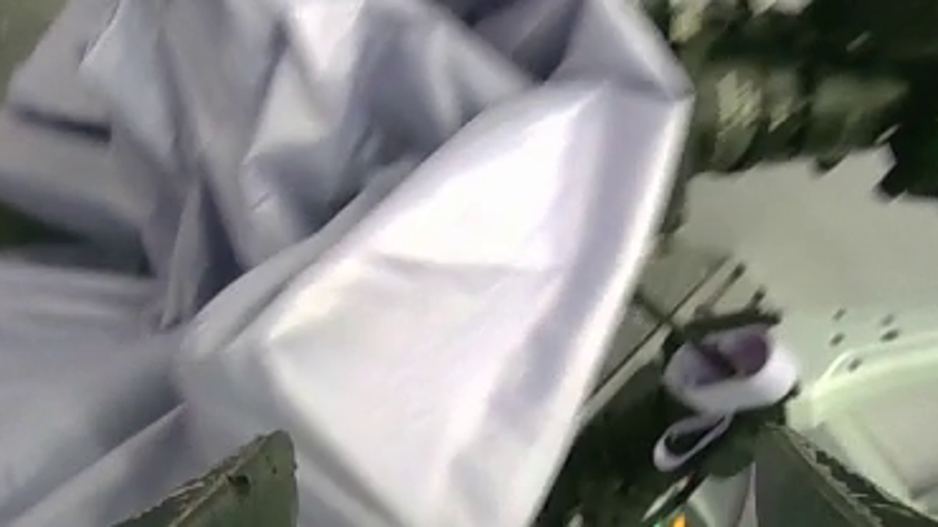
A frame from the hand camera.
I need the distance between the fingertips and the fabric at <351, 122>. A rough figure will do. Use a full sentence.
Answer:
The gap from the gripper tips to the fabric at <351, 122> is around 13 centimetres.
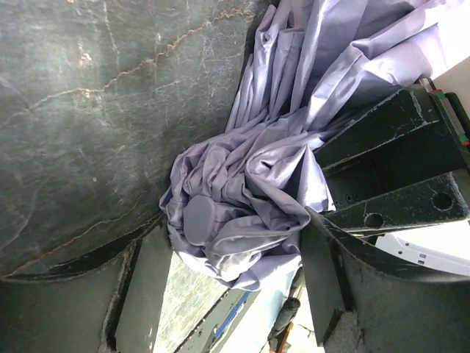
I need the distance between the fingertips and the fabric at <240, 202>. A rough figure will do. Use a full sentence.
Answer:
The gap from the gripper tips to the fabric is around 2 centimetres.
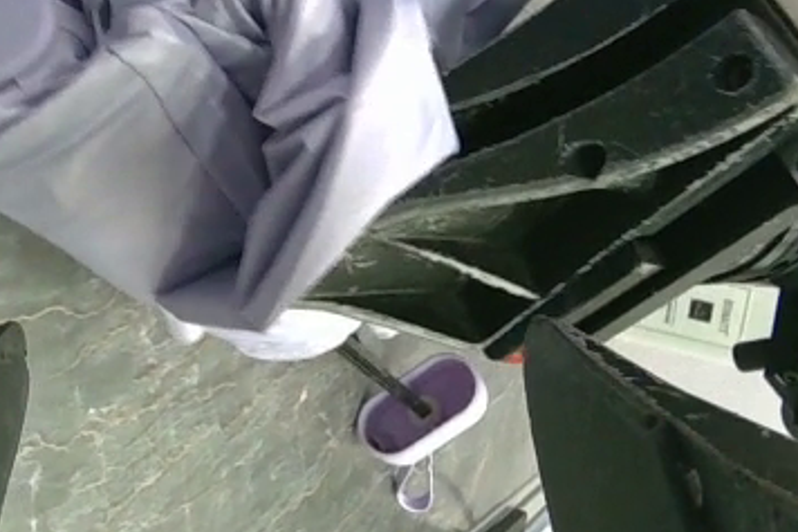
I need the distance between the fingertips and the fabric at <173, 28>. A rough figure will do. Use a full sentence.
Answer:
The gap from the gripper tips to the fabric is around 5 centimetres.
